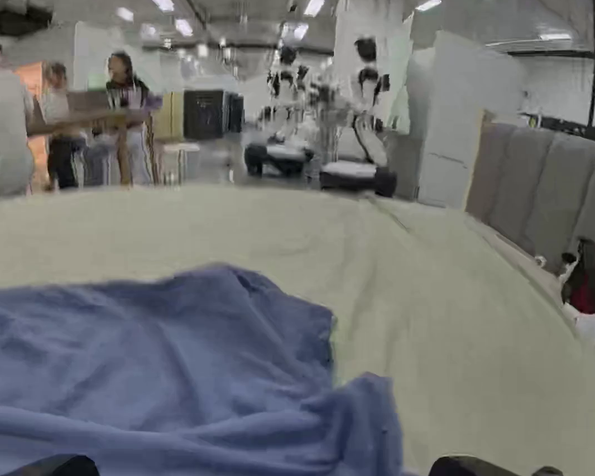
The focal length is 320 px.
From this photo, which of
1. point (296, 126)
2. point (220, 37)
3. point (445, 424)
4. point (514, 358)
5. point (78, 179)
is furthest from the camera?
point (220, 37)

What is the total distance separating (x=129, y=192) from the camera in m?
0.867

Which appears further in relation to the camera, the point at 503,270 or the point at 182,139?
the point at 182,139

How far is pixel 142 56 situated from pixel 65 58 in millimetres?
2017

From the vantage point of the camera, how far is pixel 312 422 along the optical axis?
194 millimetres

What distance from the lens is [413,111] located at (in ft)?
10.240

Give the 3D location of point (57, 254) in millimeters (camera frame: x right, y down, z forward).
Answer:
(-424, 9, 459)

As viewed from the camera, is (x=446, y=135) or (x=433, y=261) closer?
(x=433, y=261)

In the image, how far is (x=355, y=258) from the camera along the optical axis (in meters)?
0.547

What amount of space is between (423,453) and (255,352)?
0.172 meters

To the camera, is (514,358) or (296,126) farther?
(296,126)

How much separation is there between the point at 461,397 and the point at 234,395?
22.6cm

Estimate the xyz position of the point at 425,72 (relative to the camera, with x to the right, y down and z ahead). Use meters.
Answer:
(1.269, -1.682, 2.800)

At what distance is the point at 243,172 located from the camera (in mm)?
3869

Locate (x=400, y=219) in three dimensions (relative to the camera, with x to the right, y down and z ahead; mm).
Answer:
(275, -57, 832)

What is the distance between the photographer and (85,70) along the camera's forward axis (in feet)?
17.221

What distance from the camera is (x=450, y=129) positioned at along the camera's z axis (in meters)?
2.735

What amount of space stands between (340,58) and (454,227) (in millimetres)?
5389

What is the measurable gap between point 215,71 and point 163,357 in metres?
7.840

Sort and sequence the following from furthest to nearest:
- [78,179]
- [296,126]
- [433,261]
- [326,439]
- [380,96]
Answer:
[296,126], [380,96], [78,179], [433,261], [326,439]

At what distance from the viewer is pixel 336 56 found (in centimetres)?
518.1

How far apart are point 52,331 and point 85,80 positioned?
7.426m

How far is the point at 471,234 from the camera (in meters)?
0.802
